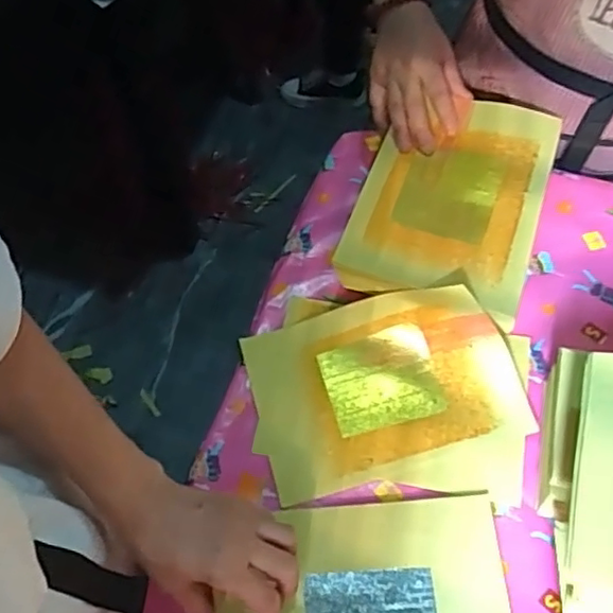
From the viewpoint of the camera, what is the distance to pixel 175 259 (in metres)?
1.566

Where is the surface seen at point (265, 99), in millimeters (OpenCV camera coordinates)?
(-110, -561, 1773)

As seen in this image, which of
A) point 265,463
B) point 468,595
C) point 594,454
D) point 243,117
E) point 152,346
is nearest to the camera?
point 594,454

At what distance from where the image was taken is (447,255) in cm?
57.8

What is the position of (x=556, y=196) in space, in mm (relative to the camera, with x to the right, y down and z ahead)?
(264, -116, 693)

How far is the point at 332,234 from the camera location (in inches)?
26.57

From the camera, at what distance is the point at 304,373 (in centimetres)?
60.0

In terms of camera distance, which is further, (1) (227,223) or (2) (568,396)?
(1) (227,223)

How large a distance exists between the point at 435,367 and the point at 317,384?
0.352ft

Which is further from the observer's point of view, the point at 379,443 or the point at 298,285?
the point at 298,285

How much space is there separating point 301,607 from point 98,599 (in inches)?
6.28

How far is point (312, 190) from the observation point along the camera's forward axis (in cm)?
71.6

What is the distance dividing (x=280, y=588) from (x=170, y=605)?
0.101 meters

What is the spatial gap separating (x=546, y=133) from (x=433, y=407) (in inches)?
11.20

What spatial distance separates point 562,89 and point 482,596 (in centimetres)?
48.5

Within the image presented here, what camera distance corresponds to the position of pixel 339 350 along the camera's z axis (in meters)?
0.607

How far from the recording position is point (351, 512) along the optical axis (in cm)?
54.0

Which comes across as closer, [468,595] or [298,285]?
[468,595]

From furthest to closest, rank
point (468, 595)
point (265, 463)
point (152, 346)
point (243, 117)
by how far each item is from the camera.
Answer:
point (243, 117), point (152, 346), point (265, 463), point (468, 595)

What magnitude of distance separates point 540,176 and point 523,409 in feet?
0.706

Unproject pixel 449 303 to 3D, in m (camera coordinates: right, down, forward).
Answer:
(0.123, -0.002, 0.563)

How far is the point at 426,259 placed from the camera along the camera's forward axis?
0.577 metres

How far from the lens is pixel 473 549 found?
52.8 centimetres
